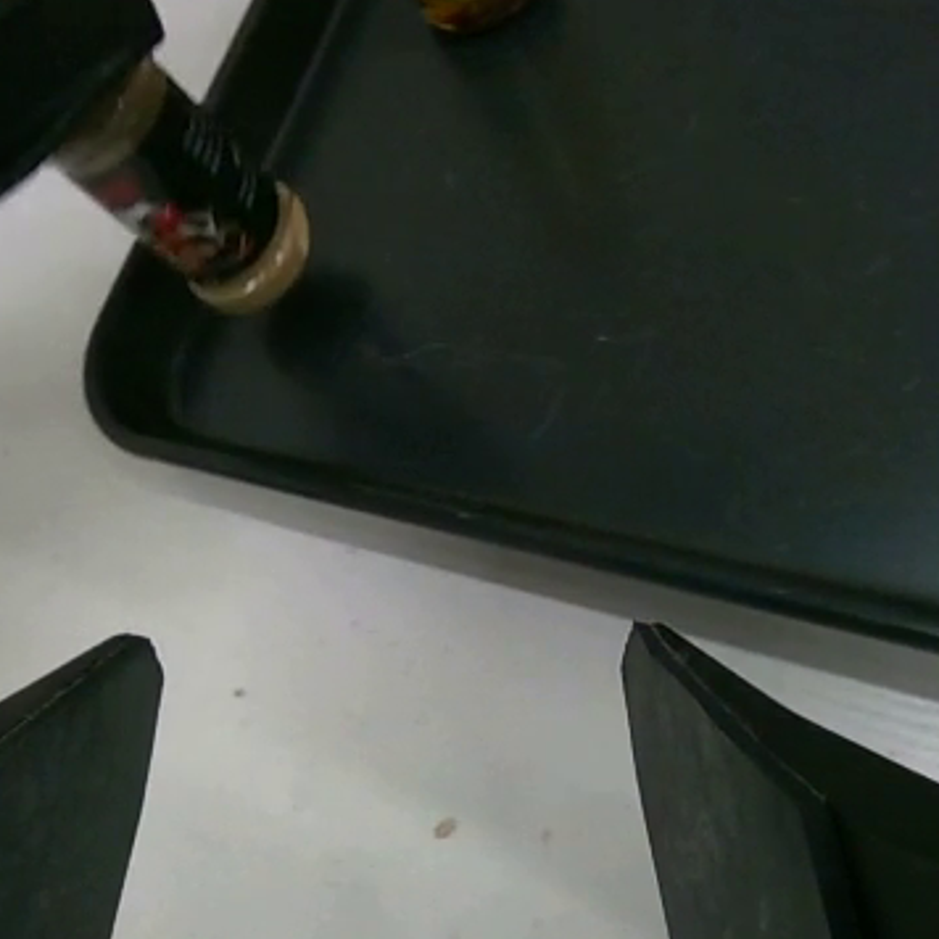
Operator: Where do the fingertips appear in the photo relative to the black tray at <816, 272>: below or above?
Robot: below
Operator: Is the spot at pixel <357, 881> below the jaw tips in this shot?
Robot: yes
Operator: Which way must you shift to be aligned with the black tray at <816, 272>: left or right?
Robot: right
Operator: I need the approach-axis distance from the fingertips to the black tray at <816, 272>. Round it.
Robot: 5 inches
